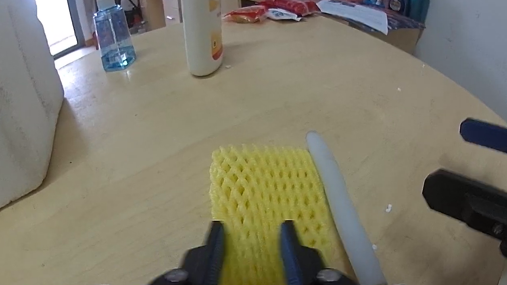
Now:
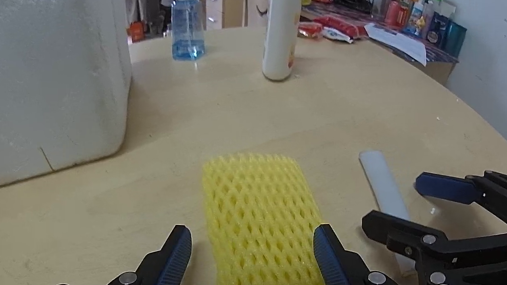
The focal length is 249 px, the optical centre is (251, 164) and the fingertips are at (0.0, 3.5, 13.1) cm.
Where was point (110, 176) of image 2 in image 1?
[36, 210]
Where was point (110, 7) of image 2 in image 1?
[14, 43]
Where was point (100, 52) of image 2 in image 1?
out of view
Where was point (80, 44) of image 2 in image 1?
out of view
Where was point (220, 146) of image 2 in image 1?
[130, 165]
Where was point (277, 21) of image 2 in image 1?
[190, 12]
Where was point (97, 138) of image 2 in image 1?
[19, 176]
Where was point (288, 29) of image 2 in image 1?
[205, 19]
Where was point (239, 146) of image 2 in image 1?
[147, 162]
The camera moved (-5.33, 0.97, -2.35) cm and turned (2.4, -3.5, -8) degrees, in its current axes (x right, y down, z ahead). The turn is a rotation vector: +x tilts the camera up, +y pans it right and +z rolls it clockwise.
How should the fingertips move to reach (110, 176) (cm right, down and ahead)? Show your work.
Same point in image 1: (36, 210)
Lens distortion: too large to triangulate
Depth by eye: about 16.7 cm
Right of the camera: about -10.7 cm
Down from the camera: about 0.9 cm
From the fingertips = (right, down, depth) - fingertips = (-10.7, 0.9, 16.7) - (0.0, 3.5, 13.1) = (-10.7, -2.6, 3.6) cm
Would the fingertips close on that exact spot? no
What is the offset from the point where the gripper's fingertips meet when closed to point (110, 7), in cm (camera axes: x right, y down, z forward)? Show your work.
Same point in image 1: (14, 43)
Lens distortion: too large to triangulate
Depth by eye: about 14.9 cm
Right of the camera: about -11.6 cm
Down from the camera: about -12.9 cm
From the fingertips = (right, down, depth) - fingertips = (-11.6, -12.9, 14.9) - (0.0, 3.5, 13.1) = (-11.6, -16.4, 1.8) cm
Would the fingertips close on that exact spot? no
